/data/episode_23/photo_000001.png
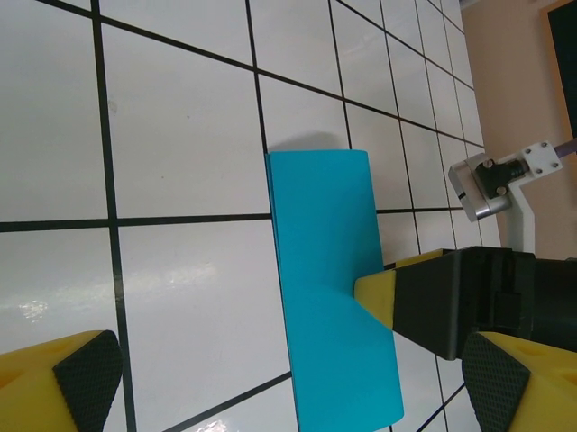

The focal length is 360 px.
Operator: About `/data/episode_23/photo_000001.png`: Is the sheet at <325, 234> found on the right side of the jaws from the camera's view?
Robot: yes
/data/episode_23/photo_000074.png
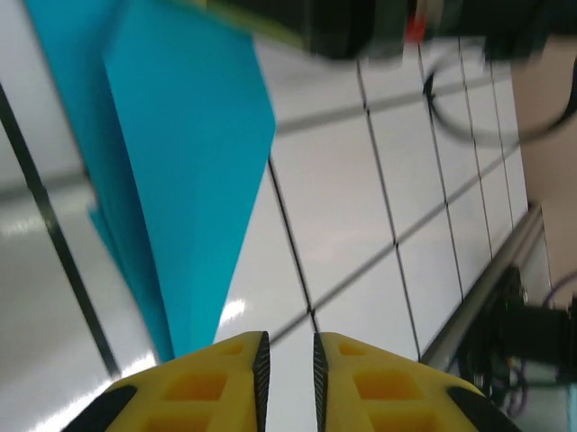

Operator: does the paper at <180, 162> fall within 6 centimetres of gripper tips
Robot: no
